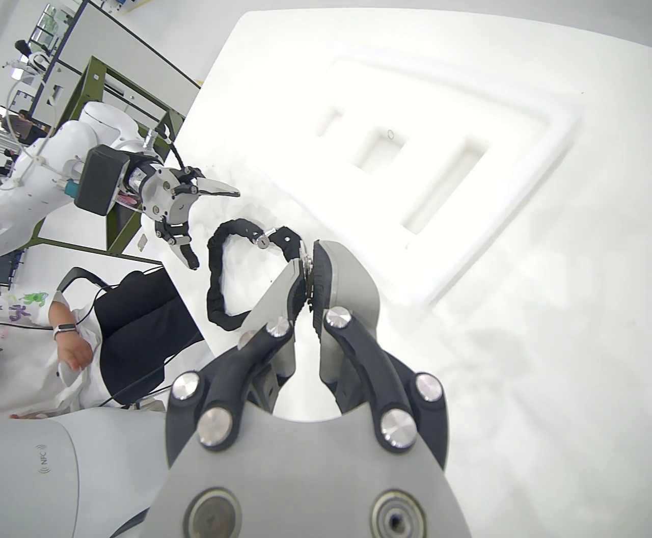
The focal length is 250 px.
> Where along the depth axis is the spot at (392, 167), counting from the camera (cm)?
25.6 cm.
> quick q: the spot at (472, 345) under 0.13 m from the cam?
No.
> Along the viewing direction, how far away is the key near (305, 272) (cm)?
11.8 cm.
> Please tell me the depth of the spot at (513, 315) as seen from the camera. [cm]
20.9 cm.
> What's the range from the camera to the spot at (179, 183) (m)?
0.326 m.
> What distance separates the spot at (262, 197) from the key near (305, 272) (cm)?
32.4 cm.
